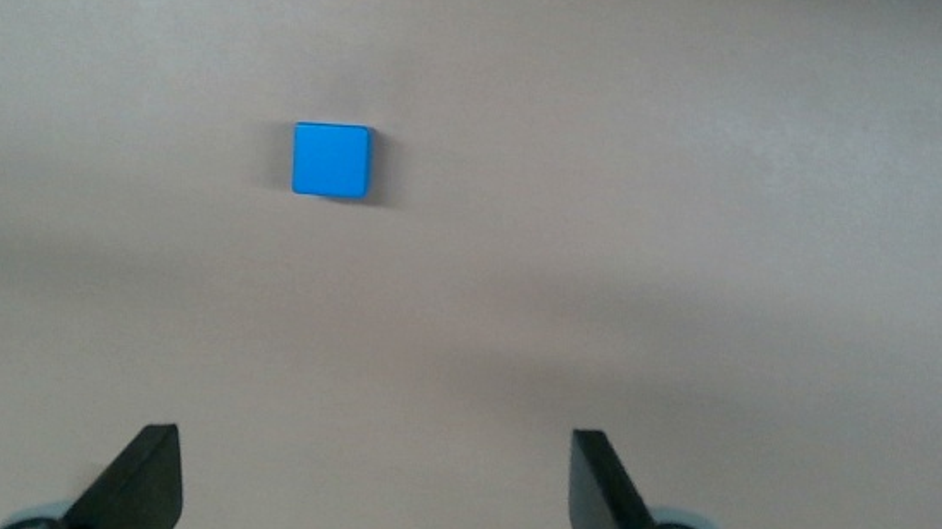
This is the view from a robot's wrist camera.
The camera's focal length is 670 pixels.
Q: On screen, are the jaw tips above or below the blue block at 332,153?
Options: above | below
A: below
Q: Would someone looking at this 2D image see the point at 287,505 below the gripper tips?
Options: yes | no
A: yes
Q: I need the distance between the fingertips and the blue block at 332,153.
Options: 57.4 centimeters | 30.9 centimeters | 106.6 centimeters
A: 30.9 centimeters
